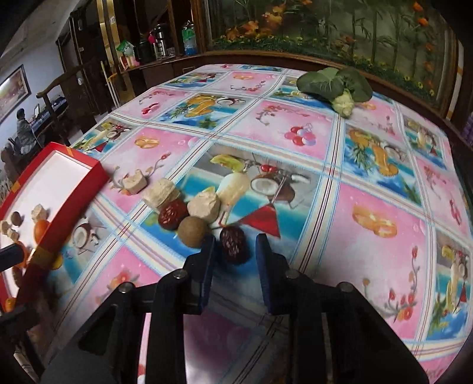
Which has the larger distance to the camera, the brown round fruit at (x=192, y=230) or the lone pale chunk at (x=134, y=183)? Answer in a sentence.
Ranking the brown round fruit at (x=192, y=230) and the lone pale chunk at (x=134, y=183) by depth, the farther comes out as the lone pale chunk.
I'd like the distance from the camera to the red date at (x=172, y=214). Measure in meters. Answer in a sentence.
The camera is separated from the red date at (x=172, y=214) by 0.131m.
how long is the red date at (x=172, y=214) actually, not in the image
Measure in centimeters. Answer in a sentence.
End to end, the red date at (x=172, y=214) spans about 2.7cm.
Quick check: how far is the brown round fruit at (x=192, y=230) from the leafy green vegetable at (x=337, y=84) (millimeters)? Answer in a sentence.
A string stretched from the brown round fruit at (x=192, y=230) to the leafy green vegetable at (x=337, y=84) would measure 304mm.
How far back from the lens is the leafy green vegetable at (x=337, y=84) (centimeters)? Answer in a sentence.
The estimated depth of the leafy green vegetable at (x=337, y=84) from the camera is 22.4cm.
